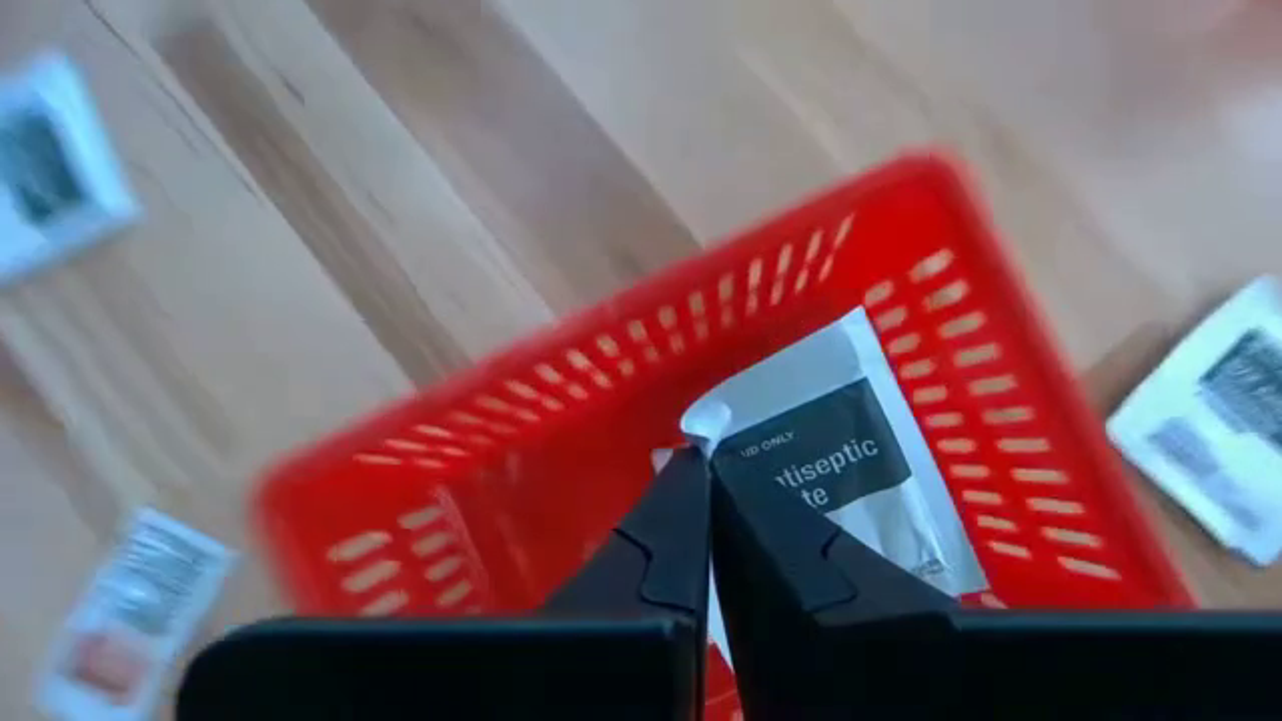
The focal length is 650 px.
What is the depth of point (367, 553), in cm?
14.6
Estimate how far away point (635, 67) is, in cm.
18.5
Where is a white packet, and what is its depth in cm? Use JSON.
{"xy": [145, 603], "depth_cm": 19.0}
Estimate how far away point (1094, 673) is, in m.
0.036
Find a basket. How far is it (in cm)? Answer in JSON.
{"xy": [443, 511], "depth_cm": 17.1}
